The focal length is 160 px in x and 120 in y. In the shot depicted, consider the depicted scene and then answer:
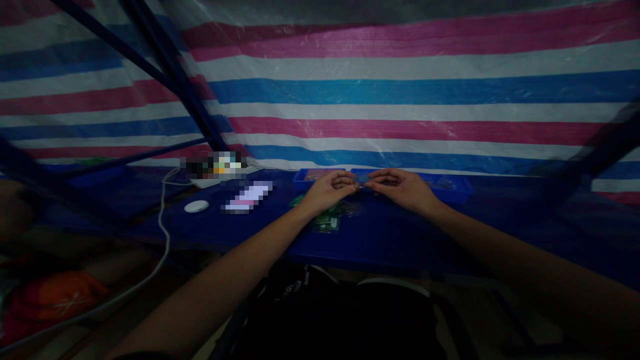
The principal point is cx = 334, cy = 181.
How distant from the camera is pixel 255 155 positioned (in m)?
0.66

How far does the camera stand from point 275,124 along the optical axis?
53.7cm

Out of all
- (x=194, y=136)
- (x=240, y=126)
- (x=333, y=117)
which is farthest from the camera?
(x=194, y=136)

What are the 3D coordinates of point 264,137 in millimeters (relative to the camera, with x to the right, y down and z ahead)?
(-262, -221, 612)

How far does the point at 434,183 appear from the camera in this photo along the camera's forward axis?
16.71 inches

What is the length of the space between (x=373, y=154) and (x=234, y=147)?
0.52m

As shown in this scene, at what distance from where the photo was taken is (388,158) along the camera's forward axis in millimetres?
570

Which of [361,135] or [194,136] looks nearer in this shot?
[361,135]

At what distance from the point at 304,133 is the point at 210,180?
1.235 ft

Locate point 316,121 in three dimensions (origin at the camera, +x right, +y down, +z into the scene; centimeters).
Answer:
(-5.3, -25.3, 51.0)

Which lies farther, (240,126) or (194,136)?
(194,136)

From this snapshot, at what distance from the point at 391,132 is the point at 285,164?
420 millimetres

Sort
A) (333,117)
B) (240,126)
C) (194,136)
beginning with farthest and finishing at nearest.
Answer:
1. (194,136)
2. (240,126)
3. (333,117)

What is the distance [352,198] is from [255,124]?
478mm

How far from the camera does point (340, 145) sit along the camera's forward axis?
1.804ft

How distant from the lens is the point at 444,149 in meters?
0.54

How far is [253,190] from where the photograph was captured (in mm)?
458

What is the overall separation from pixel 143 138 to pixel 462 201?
1.18 m

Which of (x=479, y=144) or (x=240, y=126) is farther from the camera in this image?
(x=240, y=126)

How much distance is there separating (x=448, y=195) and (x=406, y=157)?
247 millimetres

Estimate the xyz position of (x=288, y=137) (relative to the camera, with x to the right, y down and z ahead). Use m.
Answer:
(-0.161, -0.207, 0.574)

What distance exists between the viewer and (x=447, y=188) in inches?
16.57

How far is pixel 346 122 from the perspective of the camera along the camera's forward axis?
0.51 m
